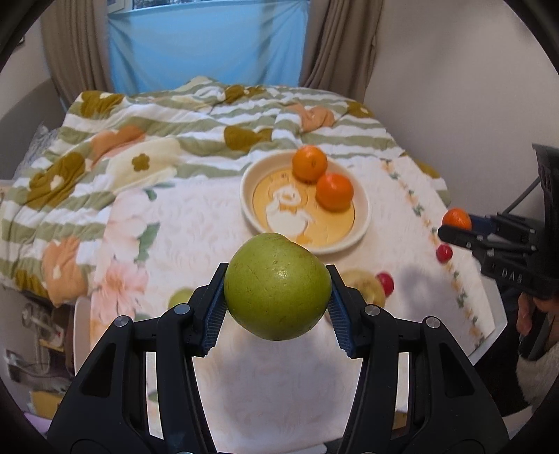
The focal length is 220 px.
**How much distance separates the camera from pixel (444, 231)?**
16.3 cm

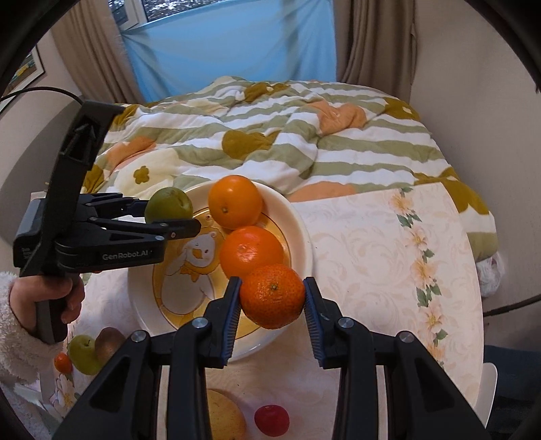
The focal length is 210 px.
**How much distance separates the camera from pixel (404, 243)?**
21.0 cm

